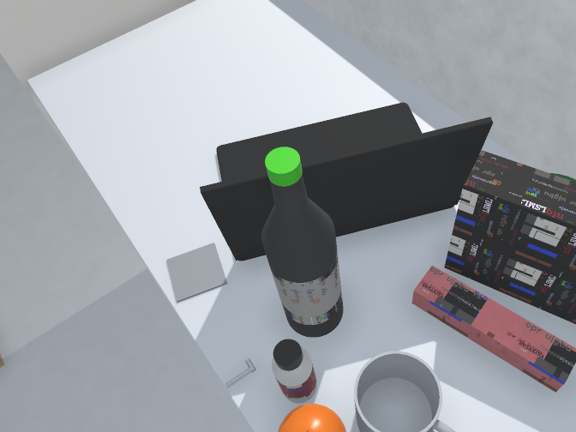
Q1. Given the tile seen at [195, 272] and the box seen at [496, 328], return the one farther from the camera.
A1. The tile.

Q2. Is the bottle seen at [301, 249] less than 110 centimetres out from the lens?
A2. Yes.

Q3. Need depth of the point at [340, 309] from the camera.
A3. 65.6 centimetres.

Q4. Please compare the point at [2, 414] and the point at [278, 277] and say which is nearer to the camera.
A4. The point at [278, 277].

Q5. how far the tile seen at [195, 272] from the box seen at [496, 328]
A5. 40.3 centimetres.

Q6. Estimate, in the real 3D scene, the distance from the bottle seen at [301, 249] to the point at [278, 277].
A6. 6.5 centimetres.

Q7. Identify whichever of the point at [413, 126] and the point at [345, 225] lies farther from the camera.
A7. The point at [413, 126].

Q8. How far does the camera sit from the point at [275, 212]?
A8. 49.8 centimetres.

